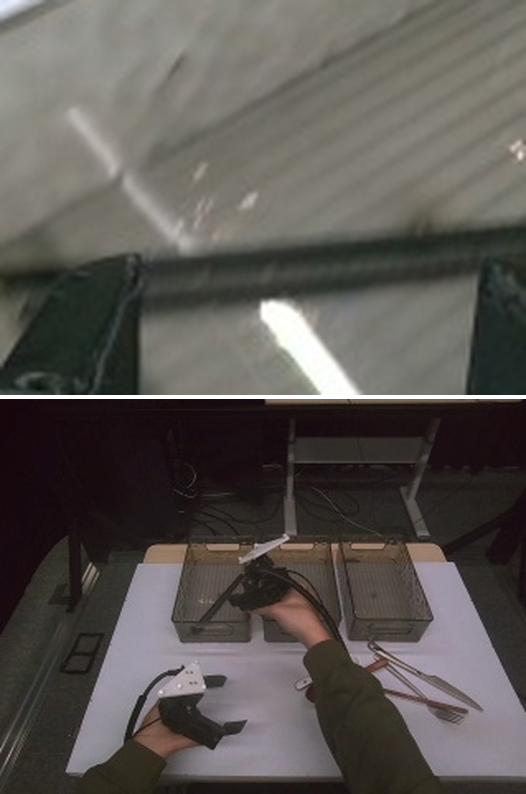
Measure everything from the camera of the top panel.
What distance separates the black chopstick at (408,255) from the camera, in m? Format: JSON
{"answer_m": 0.245}
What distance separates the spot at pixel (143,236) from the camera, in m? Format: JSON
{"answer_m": 0.254}
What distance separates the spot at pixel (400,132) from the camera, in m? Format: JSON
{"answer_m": 0.277}
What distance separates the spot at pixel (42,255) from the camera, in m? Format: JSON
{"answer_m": 0.250}
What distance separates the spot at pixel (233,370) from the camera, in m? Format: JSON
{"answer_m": 0.226}
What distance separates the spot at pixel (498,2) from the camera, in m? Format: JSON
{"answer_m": 0.314}
